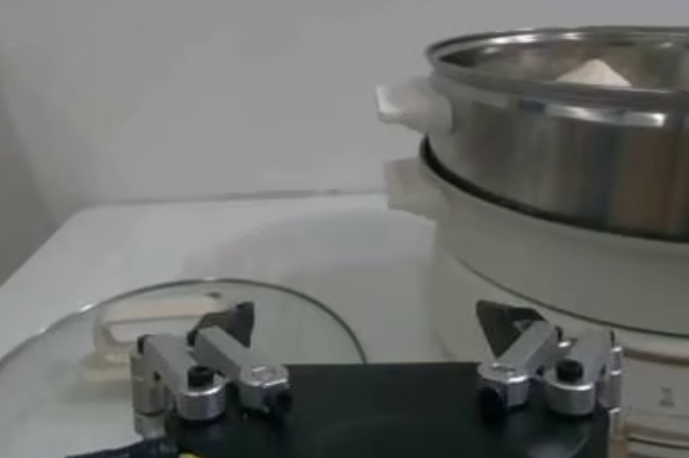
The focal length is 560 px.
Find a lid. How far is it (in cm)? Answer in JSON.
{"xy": [46, 409], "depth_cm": 37.8}
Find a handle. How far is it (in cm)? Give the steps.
Pixel: (410, 105)
Edges: (376, 105), (449, 105)
Apparent size = 449 - 376 = 73 px
Physical size ≈ 4.7 cm
Depth = focal length × physical size / apparent size = 560 × 4.7 / 73 = 36.1 cm
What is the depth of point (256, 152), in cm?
70.9
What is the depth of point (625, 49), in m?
0.475
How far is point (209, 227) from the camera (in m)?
0.646
